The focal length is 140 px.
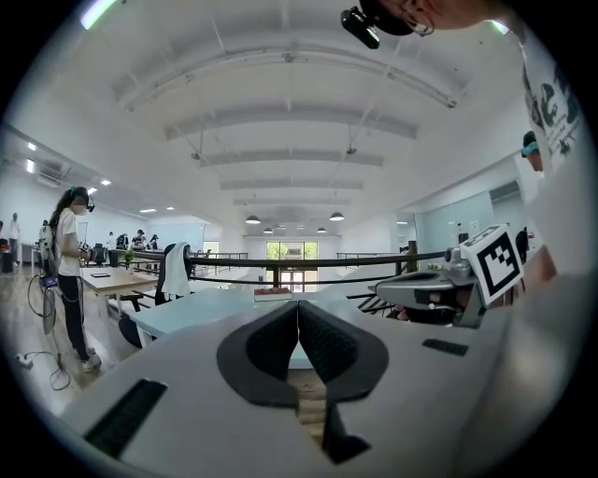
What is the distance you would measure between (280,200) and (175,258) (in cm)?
545.4

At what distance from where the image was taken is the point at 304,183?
524.4 centimetres

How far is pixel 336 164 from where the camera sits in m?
4.189

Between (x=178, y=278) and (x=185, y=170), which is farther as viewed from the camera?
(x=185, y=170)

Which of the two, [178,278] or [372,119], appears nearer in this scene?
[178,278]

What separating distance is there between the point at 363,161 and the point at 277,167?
107.11 inches

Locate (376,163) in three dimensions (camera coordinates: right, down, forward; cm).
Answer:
(247.3, -230.5, 387.8)

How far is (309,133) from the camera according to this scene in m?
3.006

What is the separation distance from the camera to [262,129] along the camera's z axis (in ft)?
9.194

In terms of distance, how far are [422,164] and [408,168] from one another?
49.0 cm

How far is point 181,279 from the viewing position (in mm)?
1088

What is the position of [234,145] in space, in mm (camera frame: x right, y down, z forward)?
(-1727, -2454, 3226)

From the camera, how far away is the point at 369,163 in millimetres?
3869

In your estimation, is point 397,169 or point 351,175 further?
point 351,175

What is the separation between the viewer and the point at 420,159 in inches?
106.08

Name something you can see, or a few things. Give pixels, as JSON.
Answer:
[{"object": "red book", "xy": [274, 294]}]

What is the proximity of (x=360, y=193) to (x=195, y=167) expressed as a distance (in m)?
6.401

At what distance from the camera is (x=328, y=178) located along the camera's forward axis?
16.707ft
